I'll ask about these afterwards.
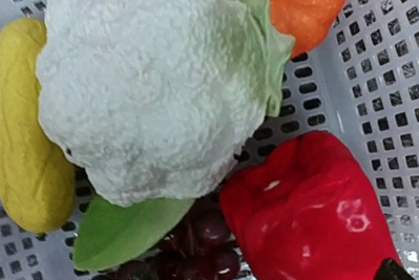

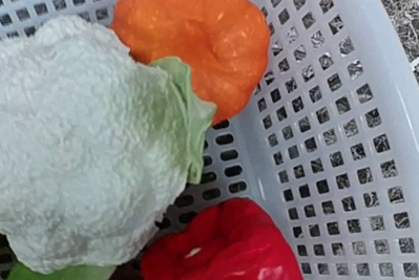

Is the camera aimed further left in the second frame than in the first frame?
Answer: no
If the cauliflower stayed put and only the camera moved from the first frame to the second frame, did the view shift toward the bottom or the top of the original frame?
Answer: the top
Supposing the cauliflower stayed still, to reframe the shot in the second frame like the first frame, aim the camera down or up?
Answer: down
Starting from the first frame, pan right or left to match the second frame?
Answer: right
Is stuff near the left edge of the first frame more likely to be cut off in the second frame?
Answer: yes
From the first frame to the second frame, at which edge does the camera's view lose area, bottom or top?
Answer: bottom
